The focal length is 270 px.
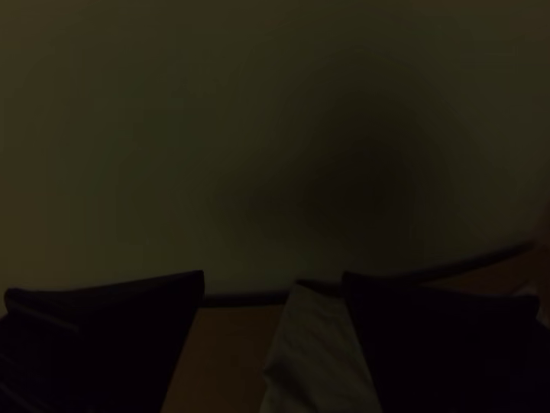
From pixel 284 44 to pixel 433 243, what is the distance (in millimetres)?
335

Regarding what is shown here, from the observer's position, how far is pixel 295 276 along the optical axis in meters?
0.32

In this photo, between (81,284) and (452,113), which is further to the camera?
(81,284)

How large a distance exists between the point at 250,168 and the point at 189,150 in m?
0.05

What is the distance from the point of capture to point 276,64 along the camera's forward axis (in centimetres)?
16.0

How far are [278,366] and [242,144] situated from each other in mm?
236

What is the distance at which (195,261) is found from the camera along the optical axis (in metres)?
0.27

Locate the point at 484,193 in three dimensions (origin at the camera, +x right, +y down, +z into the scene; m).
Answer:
(0.294, -0.020, 0.284)

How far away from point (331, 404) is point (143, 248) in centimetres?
26.4

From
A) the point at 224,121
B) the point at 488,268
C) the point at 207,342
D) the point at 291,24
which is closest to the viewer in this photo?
the point at 291,24

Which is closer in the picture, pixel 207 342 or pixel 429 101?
pixel 429 101

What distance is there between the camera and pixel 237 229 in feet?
0.82

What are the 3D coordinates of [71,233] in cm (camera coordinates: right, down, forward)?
(-21.8, 2.8, 22.1)

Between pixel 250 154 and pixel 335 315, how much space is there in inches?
9.22

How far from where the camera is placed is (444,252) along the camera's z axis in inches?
14.23

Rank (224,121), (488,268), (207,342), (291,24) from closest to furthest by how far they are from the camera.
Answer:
1. (291,24)
2. (224,121)
3. (207,342)
4. (488,268)

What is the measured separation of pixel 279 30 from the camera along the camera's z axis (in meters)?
0.15

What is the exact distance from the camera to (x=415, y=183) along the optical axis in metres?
0.25

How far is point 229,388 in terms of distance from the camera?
0.23 m

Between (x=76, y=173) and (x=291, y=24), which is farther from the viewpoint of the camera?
(x=76, y=173)

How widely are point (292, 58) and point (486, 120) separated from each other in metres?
0.22

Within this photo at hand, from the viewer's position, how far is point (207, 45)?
146 mm

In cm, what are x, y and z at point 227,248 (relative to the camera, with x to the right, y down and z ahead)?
(-4.9, 4.4, 26.7)
